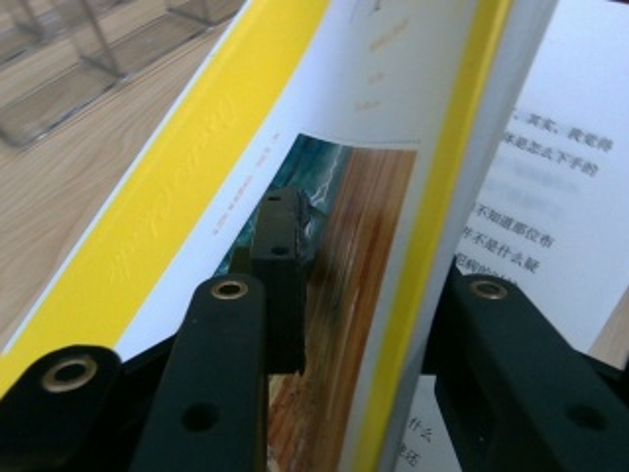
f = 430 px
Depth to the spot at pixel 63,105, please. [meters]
0.27
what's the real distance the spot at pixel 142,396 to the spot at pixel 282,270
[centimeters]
3
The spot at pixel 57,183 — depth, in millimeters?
232
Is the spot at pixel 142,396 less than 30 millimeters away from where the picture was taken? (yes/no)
no
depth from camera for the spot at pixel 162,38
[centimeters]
32
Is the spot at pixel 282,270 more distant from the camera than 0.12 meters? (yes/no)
no
